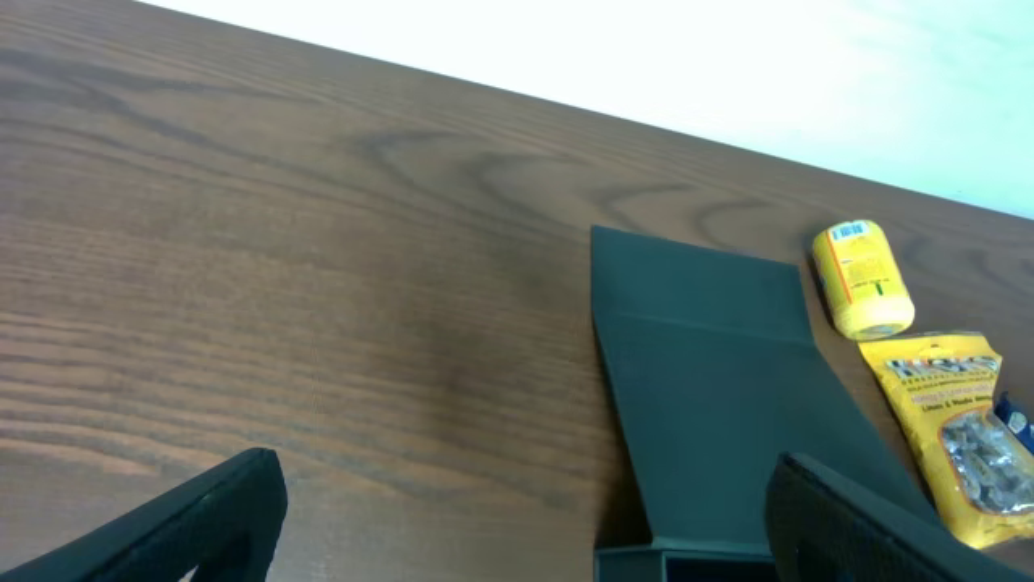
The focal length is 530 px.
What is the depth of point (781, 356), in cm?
42.3
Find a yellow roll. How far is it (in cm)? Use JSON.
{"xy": [863, 285], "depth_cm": 42.8}
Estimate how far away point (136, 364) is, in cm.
30.5
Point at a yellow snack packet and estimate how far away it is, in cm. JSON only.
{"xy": [934, 371], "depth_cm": 43.1}
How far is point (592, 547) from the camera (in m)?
0.327
